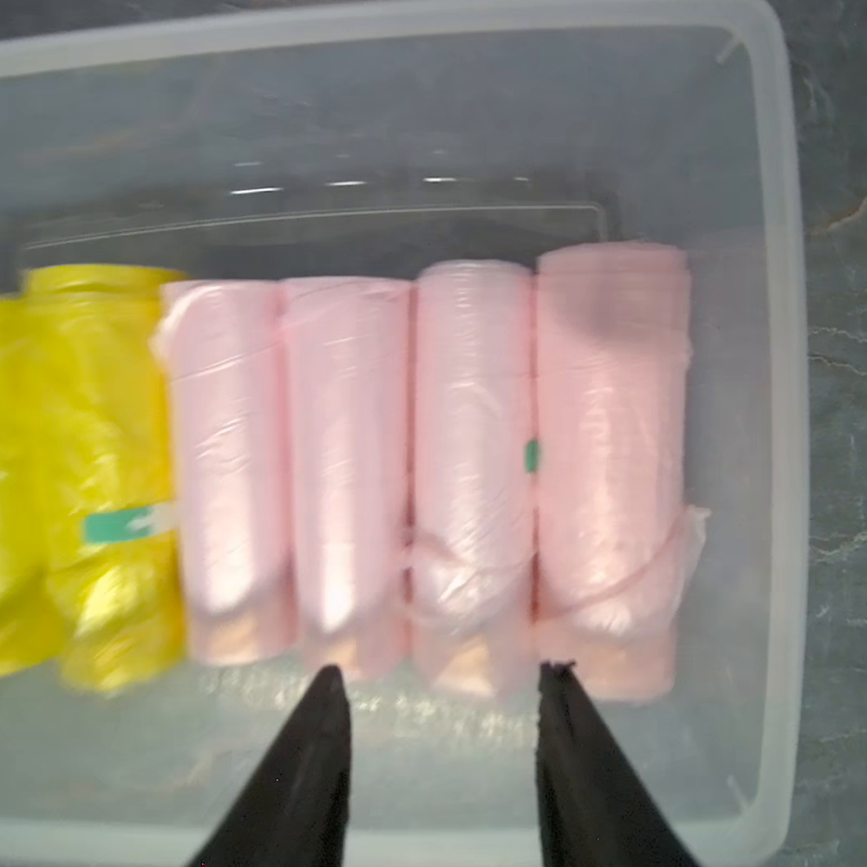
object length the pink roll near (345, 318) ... 121 mm.
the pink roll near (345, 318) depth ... 171 mm.
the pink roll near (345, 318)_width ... 37 mm.
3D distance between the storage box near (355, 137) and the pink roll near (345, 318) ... 84 mm.
